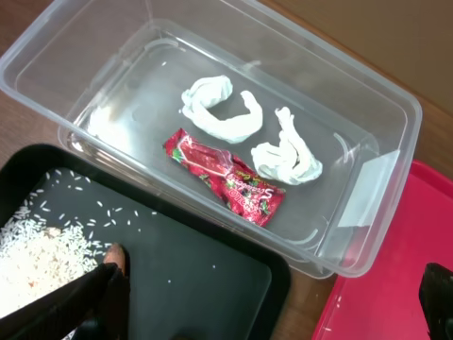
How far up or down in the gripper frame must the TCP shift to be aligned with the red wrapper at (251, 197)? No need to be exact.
95 mm down.
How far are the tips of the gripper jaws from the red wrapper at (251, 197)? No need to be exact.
~228 mm.
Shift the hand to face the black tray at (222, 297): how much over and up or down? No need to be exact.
51 mm to the left / 175 mm down.
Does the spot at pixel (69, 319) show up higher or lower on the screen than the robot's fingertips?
Lower.
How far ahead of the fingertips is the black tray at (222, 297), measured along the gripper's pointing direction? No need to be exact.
~147 mm.
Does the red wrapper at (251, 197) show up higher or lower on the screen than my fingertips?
Higher.
